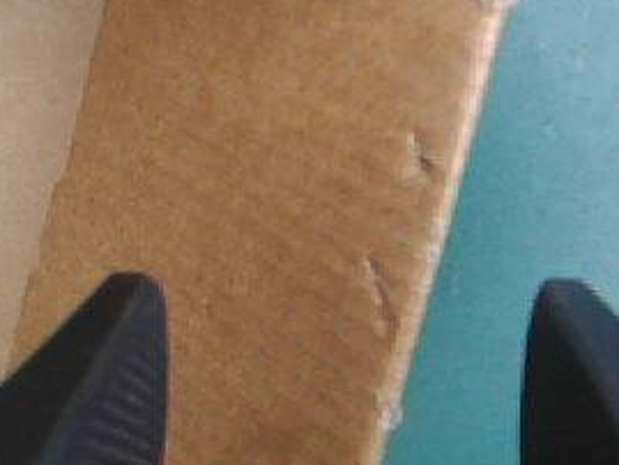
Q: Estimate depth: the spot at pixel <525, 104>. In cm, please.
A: approximately 26.0 cm
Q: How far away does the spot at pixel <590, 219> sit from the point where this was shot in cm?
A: approximately 26.5 cm
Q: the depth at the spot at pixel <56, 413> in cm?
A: approximately 9.2 cm
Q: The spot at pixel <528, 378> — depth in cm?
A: approximately 11.9 cm
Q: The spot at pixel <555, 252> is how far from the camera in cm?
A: approximately 26.7 cm
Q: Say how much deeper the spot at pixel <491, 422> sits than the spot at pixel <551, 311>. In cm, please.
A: approximately 16.5 cm
